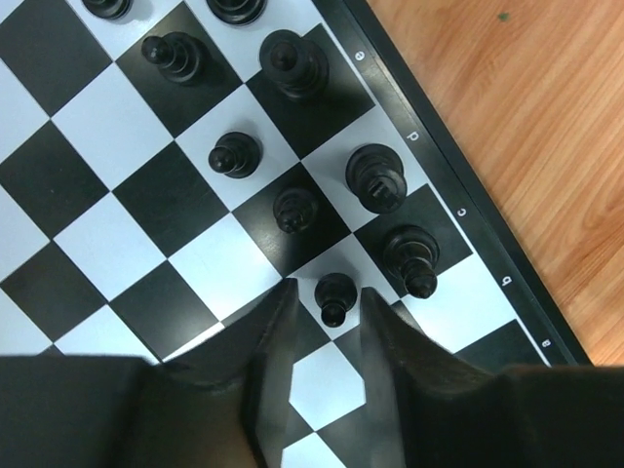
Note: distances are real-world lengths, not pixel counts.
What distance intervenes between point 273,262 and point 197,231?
0.099 ft

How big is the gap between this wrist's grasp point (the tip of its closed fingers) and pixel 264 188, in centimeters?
4.2

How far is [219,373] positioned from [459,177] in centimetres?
10.9

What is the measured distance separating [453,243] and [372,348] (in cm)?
6.6

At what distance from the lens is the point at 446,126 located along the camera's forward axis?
0.155 metres

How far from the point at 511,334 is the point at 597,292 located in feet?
0.146

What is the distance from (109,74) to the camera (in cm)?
14.5

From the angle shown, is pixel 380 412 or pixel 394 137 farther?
pixel 394 137

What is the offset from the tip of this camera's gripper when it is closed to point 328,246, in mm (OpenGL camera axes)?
(1, 16, -5)

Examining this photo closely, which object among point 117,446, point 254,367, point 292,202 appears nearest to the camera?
point 117,446

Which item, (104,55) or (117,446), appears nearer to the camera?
(117,446)

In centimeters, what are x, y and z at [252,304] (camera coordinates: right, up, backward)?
(-2.3, -2.7, -16.3)

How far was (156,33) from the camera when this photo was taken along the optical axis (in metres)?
0.140

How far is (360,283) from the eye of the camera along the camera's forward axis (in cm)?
15.7

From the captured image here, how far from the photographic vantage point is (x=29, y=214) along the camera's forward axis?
0.529ft

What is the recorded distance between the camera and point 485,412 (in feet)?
0.120

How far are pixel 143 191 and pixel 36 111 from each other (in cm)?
4.5

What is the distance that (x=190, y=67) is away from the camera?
0.447ft

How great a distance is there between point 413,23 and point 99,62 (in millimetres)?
109

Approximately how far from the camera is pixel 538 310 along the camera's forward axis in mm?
154

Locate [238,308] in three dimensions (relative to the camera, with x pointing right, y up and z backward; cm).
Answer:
(-2.8, -2.9, -16.4)

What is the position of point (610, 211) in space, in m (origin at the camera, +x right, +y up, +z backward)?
(0.116, 0.009, -0.158)

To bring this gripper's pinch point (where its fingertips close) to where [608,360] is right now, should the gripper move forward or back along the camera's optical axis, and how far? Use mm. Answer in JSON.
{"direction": "forward", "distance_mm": 25}

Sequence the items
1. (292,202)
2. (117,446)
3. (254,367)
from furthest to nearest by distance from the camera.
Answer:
(292,202) → (254,367) → (117,446)

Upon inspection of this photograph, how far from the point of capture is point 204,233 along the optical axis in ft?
0.515

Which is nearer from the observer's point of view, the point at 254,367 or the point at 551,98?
the point at 254,367

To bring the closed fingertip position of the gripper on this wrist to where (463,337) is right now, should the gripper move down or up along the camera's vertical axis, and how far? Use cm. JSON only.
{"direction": "down", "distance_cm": 2.0}
